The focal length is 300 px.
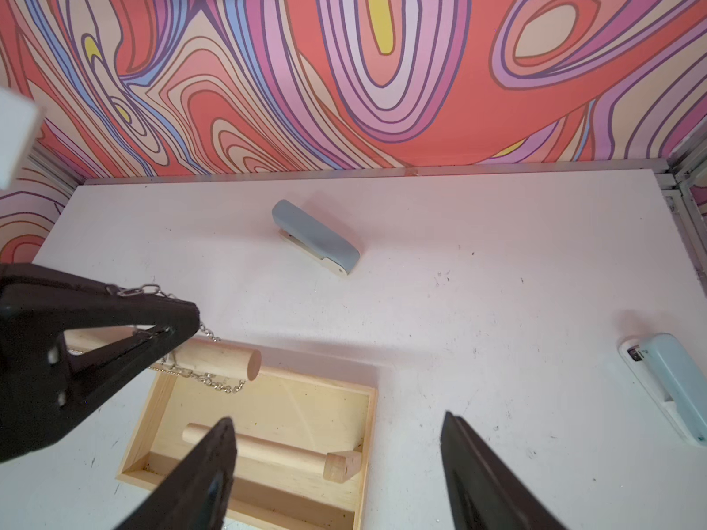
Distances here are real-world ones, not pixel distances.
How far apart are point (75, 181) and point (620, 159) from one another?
112.4cm

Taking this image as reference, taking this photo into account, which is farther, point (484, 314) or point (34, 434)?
point (484, 314)

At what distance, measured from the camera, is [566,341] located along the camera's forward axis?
1.266 ft

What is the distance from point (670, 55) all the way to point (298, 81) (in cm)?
48.2

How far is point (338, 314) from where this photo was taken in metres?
0.443

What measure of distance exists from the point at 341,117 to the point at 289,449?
454mm

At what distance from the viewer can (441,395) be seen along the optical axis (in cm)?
37.9

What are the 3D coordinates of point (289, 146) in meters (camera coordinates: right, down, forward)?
(-0.123, -0.209, 0.559)

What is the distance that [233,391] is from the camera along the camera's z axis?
1.358ft

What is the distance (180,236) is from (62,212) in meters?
0.328

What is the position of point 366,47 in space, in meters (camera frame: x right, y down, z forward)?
(0.018, -0.278, 0.406)

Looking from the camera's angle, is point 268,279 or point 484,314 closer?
point 484,314

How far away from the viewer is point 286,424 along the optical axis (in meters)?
0.387

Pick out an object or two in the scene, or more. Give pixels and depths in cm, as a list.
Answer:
- pale wooden jewelry stand (231,361): 17.9 cm

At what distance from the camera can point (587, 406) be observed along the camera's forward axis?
1.159ft

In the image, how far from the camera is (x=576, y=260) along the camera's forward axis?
1.403ft

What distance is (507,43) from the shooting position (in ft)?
1.273

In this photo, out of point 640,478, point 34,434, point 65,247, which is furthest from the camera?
point 65,247
